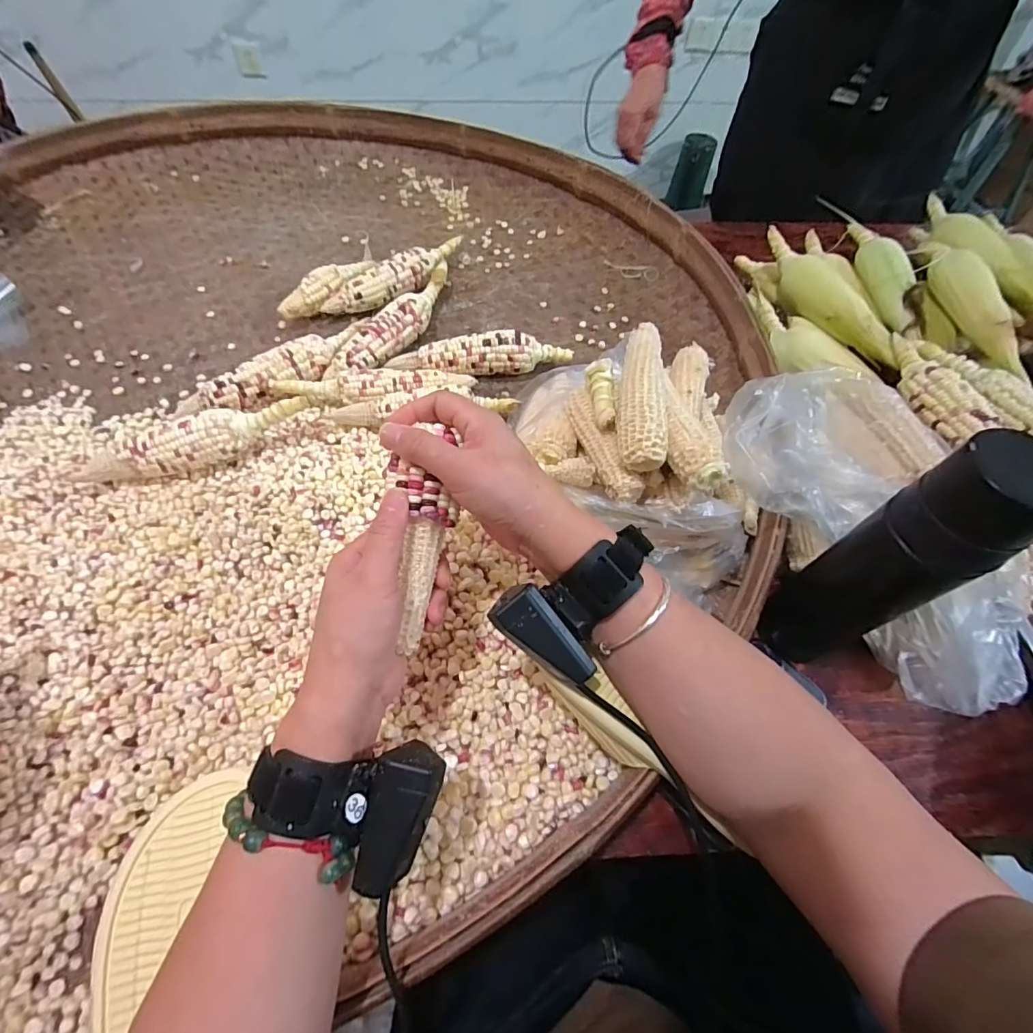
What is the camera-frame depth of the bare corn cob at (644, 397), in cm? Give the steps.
Edge pixels: (642, 322), (641, 473)
Physical span across the line of sight ≈ 12.5 cm
Span in pixels = √((642 - 641)² + (473 - 322)²) = 151 px
Focal length ≈ 480 px
Distance from the camera = focal length × physical span / span in pixels = 480 × 12.5 / 151 = 39.7 cm
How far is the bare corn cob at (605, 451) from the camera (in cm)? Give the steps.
Edge pixels: (569, 397), (635, 502)
Physical span across the line of sight ≈ 10.6 cm
Span in pixels = √((635 - 569)² + (502 - 397)²) = 124 px
Distance from the camera = focal length × physical span / span in pixels = 480 × 10.6 / 124 = 41.0 cm
